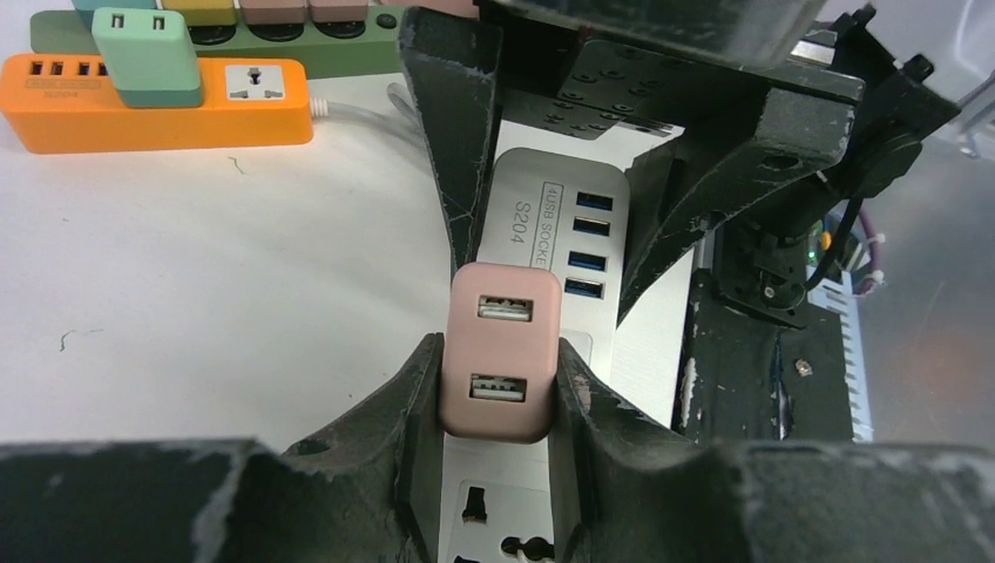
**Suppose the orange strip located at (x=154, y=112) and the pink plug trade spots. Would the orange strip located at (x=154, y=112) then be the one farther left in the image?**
no

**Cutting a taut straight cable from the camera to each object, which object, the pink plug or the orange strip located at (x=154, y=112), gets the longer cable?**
the orange strip

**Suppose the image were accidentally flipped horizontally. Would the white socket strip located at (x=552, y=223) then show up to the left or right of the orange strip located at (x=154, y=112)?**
left

